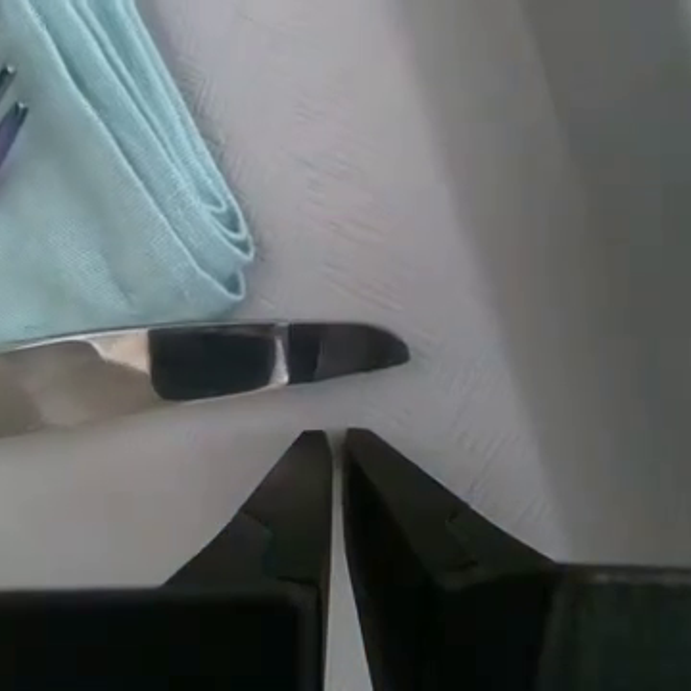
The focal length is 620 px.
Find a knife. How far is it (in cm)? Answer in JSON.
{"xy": [62, 382], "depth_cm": 11.9}
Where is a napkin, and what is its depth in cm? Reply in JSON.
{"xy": [100, 242], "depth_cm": 10.8}
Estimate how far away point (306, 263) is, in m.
0.10
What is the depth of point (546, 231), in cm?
9.1
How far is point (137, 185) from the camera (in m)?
0.10
